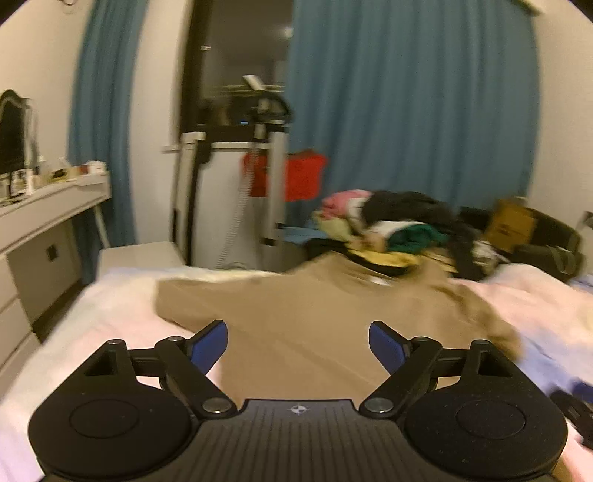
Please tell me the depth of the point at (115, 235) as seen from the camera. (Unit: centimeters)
Looks like 144.3cm.

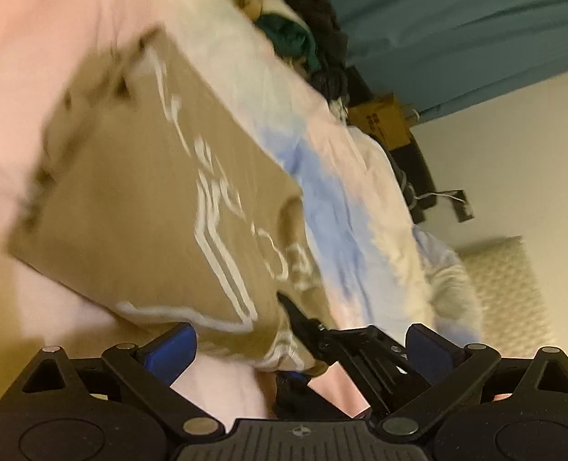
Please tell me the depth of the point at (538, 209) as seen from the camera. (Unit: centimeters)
Looks like 134.8cm.

